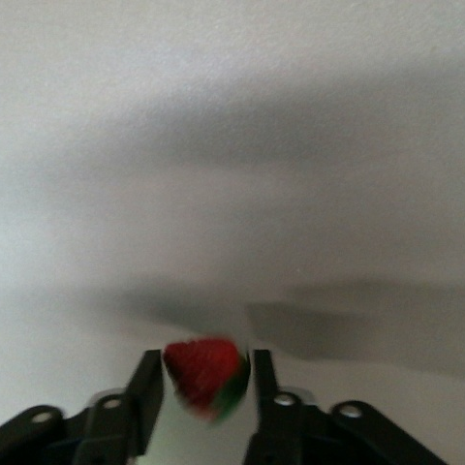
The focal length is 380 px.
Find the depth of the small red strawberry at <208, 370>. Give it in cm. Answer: 14.5 cm
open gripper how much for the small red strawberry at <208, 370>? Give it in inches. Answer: 1.2 in
